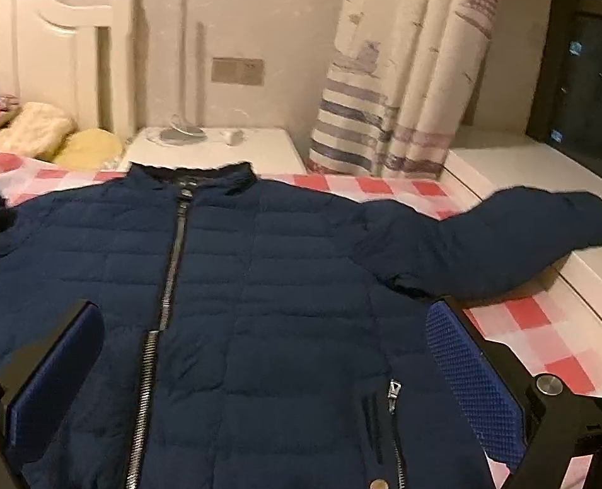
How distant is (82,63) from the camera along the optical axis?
102.2 cm

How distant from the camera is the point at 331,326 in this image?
355mm

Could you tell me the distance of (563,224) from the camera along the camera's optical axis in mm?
449

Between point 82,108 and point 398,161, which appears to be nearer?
point 398,161

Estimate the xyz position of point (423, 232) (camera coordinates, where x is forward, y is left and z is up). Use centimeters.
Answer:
(49.0, -15.9, 1.2)

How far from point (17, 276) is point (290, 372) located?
0.312m

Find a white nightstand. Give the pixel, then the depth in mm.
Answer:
(214, 148), 1120 mm

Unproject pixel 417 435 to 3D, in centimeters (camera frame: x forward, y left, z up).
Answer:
(26.8, -9.2, -15.0)

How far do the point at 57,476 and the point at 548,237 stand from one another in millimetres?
573

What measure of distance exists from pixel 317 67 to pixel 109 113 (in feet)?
2.434

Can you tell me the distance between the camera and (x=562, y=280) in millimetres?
434

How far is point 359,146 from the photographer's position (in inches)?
40.91

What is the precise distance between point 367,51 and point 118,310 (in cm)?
89.3

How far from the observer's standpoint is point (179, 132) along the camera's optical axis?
1.184 metres

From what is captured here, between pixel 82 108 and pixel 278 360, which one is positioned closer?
pixel 278 360

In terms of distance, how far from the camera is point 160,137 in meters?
1.145

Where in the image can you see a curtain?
[415,19]

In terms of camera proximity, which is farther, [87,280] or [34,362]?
[87,280]

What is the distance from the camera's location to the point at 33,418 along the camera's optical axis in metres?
0.064
